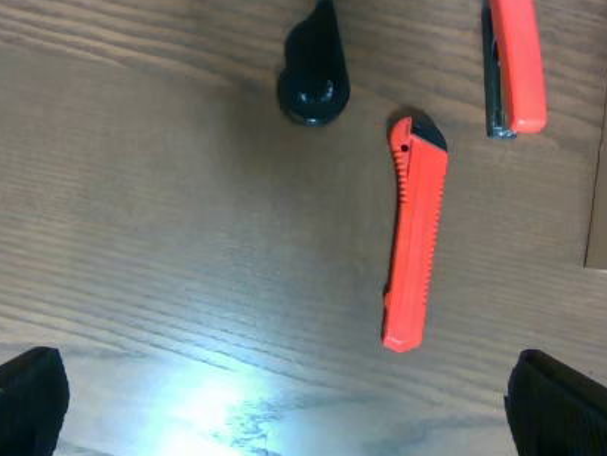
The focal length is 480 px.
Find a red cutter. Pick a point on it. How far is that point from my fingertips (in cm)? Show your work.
Where the fingertips would meet: pixel (278, 375), depth: about 9.5 cm
Red cutter: pixel (416, 139), depth: about 30.7 cm
Ahead = object depth - fingertip depth = 30.7 - 9.5 = 21.2 cm
Right of the fingertips: about 8.6 cm
Down from the fingertips: about -7.5 cm
Straight-line distance = sqrt(ahead^2 + right^2 + down^2) = sqrt(21.2^2 + 8.6^2 + (-7.5)^2) = 24.1 cm
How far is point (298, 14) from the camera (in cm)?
32.7
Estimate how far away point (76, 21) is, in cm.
32.2
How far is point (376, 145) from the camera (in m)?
0.322
